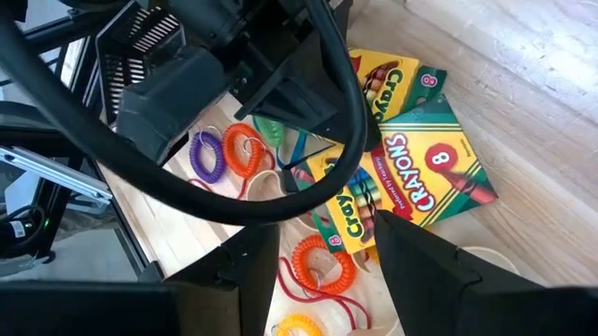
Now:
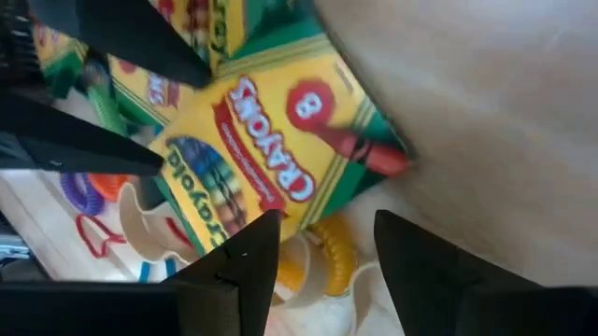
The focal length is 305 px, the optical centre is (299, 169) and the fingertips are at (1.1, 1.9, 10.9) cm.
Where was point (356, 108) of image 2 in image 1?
[470, 165]
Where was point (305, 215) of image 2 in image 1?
[424, 219]
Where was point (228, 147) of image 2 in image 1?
[377, 172]
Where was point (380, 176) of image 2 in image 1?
[477, 204]
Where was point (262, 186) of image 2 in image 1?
[397, 198]
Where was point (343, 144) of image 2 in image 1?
[458, 182]
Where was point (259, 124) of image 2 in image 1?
[404, 162]
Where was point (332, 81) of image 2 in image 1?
[458, 148]
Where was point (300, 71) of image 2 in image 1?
[439, 138]
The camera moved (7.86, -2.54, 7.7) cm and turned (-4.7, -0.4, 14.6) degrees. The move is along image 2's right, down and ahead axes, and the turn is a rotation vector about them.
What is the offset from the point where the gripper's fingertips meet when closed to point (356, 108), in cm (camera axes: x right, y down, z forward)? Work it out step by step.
Match in image 1: (470, 165)
Lens distortion: small
With the camera's turn undone = (470, 165) rotated by (4.7, 0.4, -14.6) degrees = (465, 96)
Shift in x = 465 - 356 = 109 px
Pixels from centre = 465 - 299 = 166 px
Depth = (focal length * move right - pixels from centre * move ahead) / shift = (305 * 7.86 - 166 * 7.7) / 109 = (2397.3 - 1278.2) / 109 = 1119.1 / 109 = 10.3 cm
Right of the camera = (x - centre x) * depth / focal length = (356 - 299) * 10.3 / 305 = 1.9 cm
Down from the camera = (y - centre y) * depth / focal length = (108 - 169) * 10.3 / 305 = -2.1 cm
Offset = (right, down, depth) - fingertips = (1.9, -2.1, 10.3) - (1.1, 1.9, 10.9) = (0.8, -4.0, -0.6) cm
Would closing now pinch that exact spot? no
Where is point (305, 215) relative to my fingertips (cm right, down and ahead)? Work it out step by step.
Match in image 1: (424, 219)
Lens distortion: small
With the camera's turn undone = (424, 219) rotated by (4.7, 0.4, -14.6) degrees = (431, 161)
Shift in x = 431 - 305 = 126 px
Pixels from centre = 431 - 299 = 132 px
Depth = (focal length * move right - pixels from centre * move ahead) / shift = (305 * 7.86 - 132 * 7.7) / 126 = (2397.3 - 1016.4) / 126 = 1380.9 / 126 = 11.0 cm
Right of the camera = (x - centre x) * depth / focal length = (305 - 299) * 11.0 / 305 = 0.2 cm
Down from the camera = (y - centre y) * depth / focal length = (215 - 169) * 11.0 / 305 = 1.7 cm
Offset = (right, down, depth) - fingertips = (0.2, 1.7, 11.0) - (1.1, 1.9, 10.9) = (-0.9, -0.2, 0.1) cm
Would closing now pinch that exact spot? yes
